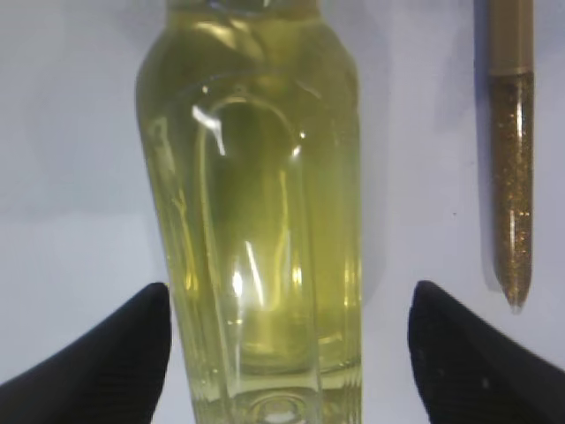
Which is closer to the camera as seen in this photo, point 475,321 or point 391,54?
point 475,321

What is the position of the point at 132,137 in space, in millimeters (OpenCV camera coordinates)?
(-57, -23, 165)

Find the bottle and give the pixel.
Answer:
[255,177]

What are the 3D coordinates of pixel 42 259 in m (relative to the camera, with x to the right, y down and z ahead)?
(-0.101, 0.026, 0.185)

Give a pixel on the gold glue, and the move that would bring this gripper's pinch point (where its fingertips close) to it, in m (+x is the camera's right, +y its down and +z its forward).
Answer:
[512,177], offset (0.084, -0.039, 0.043)

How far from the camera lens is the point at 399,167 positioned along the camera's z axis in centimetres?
17.2

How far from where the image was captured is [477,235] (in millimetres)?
184

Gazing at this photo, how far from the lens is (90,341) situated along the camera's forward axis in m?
0.09

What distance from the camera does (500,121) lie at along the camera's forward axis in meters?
0.16

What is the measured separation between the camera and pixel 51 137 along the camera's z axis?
16.5 cm

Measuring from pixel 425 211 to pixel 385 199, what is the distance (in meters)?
0.02

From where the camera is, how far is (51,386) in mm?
71

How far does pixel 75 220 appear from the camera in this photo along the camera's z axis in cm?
17.8

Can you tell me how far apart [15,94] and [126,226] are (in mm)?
62

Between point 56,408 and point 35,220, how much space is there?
5.27 inches

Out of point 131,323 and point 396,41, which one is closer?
point 131,323

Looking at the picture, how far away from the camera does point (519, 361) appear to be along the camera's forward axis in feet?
0.26

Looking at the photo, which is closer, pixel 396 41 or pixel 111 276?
pixel 396 41
